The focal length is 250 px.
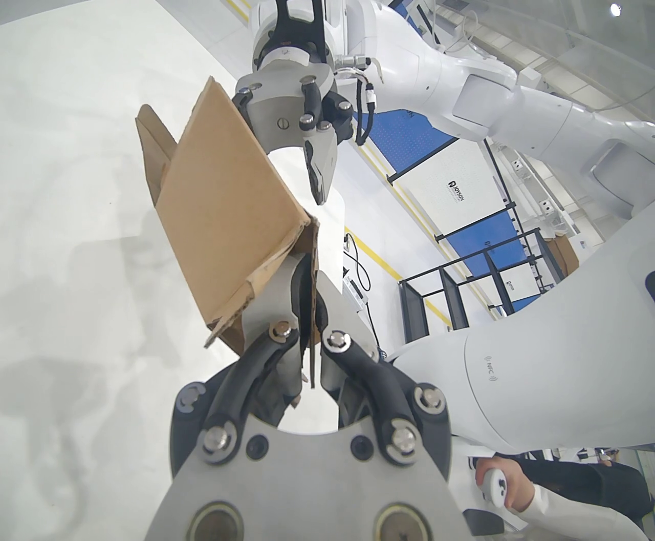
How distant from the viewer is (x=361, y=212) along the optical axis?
2.288 m

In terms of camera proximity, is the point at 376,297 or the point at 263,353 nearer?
the point at 263,353

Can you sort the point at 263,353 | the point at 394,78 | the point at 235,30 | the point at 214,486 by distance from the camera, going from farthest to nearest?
the point at 235,30 > the point at 394,78 > the point at 263,353 > the point at 214,486

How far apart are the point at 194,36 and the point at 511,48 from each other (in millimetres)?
5377

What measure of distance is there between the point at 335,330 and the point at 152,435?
0.218m

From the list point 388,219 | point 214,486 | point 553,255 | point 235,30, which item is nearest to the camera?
point 214,486

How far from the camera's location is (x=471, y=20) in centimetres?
389.0

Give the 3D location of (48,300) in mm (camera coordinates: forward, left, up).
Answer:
(181, 212, -21)

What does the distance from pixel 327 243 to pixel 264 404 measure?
0.487 meters

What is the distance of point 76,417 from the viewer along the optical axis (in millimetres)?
169

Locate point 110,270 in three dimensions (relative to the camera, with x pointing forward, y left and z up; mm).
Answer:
(223, 191, 4)

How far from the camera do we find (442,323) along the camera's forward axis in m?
2.632

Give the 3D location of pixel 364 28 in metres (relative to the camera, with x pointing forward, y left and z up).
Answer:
(0.239, -0.053, 0.255)

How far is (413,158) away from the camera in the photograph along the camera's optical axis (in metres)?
2.985

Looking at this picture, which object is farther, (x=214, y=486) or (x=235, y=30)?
(x=235, y=30)

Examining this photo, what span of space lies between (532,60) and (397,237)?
174.76 inches

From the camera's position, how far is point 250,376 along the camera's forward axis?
0.072 m

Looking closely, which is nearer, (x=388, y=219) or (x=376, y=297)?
(x=376, y=297)

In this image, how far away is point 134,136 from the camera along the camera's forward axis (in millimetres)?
287

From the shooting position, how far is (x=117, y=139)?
270 millimetres

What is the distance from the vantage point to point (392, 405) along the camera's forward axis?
2.52 inches

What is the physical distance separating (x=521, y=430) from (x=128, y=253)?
562mm

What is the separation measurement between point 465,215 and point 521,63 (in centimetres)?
319.2
